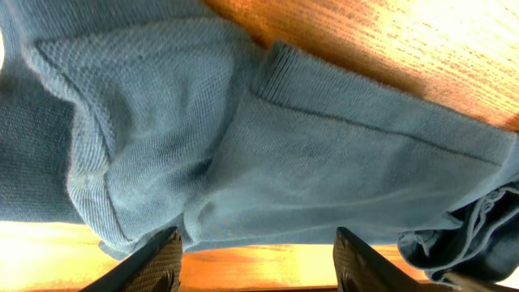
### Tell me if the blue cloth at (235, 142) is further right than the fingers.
no

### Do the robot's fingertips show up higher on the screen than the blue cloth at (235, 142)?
no

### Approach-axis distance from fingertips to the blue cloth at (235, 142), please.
approx. 5.7 cm

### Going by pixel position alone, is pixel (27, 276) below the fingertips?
yes

